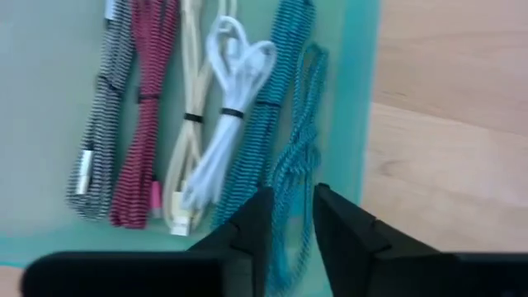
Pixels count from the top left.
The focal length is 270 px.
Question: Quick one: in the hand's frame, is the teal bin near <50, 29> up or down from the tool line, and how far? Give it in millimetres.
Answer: 71 millimetres up

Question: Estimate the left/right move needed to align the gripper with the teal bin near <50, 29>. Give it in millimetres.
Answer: 173 millimetres to the left

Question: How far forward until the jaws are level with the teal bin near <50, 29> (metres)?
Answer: Roughly 0.125 metres

